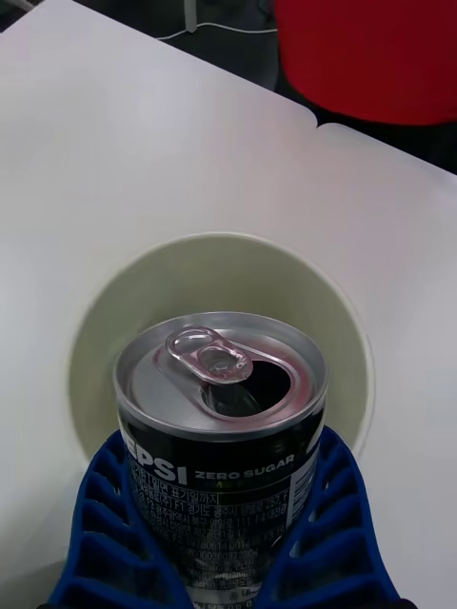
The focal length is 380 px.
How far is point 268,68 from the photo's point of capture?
1737mm

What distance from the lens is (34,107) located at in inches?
24.43

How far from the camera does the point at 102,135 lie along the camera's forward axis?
1.979 ft

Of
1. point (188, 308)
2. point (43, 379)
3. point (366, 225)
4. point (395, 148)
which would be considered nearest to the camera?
point (188, 308)

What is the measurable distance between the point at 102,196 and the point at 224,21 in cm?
183.0

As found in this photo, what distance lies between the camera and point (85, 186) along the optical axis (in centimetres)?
56.8

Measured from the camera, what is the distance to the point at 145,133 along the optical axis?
608mm

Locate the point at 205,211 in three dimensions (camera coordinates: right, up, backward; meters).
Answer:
(-0.033, 0.141, -0.556)

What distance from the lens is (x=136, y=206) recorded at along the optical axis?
555 millimetres

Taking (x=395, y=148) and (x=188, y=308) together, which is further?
(x=395, y=148)

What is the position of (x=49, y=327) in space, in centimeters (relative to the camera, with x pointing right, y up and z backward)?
(-23.0, -2.8, -48.4)

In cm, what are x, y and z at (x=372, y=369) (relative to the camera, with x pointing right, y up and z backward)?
(9.8, -4.3, -25.1)

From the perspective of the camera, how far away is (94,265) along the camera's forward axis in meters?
0.519

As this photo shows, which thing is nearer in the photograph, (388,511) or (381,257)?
(388,511)

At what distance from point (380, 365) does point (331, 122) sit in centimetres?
41.9

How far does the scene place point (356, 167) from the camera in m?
0.596

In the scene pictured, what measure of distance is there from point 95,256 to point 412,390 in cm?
45.6

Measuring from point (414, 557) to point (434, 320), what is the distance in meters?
0.283

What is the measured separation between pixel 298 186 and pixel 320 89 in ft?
0.559

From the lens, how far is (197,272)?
12.33 inches

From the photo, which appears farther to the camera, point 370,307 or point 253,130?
point 253,130

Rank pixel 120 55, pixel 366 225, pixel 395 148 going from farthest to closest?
pixel 120 55
pixel 395 148
pixel 366 225

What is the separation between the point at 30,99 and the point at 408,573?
0.856 meters
